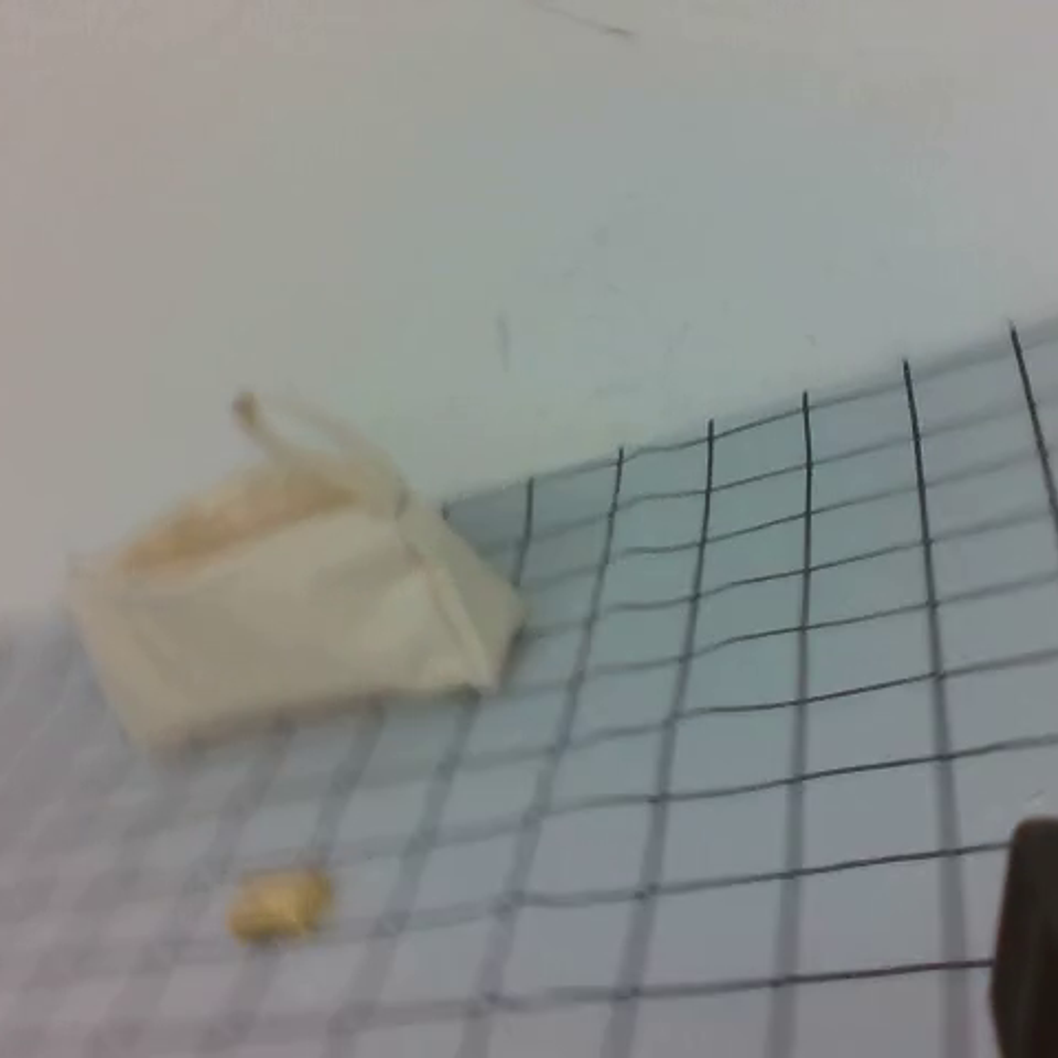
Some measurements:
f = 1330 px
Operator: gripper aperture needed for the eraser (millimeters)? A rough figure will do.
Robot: approximately 41 millimeters
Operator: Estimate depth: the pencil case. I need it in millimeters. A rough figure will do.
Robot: approximately 541 millimeters
